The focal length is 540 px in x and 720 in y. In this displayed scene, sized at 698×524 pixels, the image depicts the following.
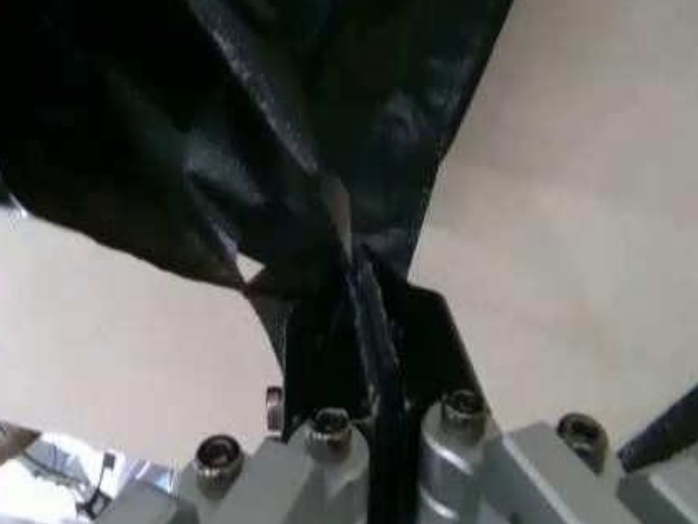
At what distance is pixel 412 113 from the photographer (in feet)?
0.96

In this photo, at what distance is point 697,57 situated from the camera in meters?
0.35

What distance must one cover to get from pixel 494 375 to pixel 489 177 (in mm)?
190

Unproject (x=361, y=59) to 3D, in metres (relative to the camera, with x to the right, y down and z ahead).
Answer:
(0.005, -0.075, 0.271)

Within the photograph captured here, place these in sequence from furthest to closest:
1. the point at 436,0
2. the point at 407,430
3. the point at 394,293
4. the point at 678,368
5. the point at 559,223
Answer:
the point at 678,368 → the point at 559,223 → the point at 436,0 → the point at 394,293 → the point at 407,430

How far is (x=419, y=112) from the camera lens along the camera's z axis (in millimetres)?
293

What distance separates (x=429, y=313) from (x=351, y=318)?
17mm

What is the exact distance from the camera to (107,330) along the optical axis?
0.50 meters

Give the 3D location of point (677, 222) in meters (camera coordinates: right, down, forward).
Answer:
(0.246, -0.022, 0.431)

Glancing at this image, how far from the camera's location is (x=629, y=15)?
33.9 centimetres

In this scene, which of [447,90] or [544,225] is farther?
[544,225]

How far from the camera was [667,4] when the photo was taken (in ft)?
1.10

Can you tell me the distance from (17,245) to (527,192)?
414 millimetres

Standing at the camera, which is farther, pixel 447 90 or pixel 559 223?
pixel 559 223

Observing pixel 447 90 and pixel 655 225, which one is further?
pixel 655 225

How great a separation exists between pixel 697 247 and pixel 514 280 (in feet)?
0.45

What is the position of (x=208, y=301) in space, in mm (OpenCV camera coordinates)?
(-128, 27, 477)

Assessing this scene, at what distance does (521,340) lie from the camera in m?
0.51

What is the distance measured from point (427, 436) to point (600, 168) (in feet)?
1.18

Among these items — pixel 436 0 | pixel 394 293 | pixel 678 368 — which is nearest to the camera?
pixel 394 293

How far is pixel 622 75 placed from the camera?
361mm

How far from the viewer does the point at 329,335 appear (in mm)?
117

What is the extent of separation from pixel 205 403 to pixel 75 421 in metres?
0.16
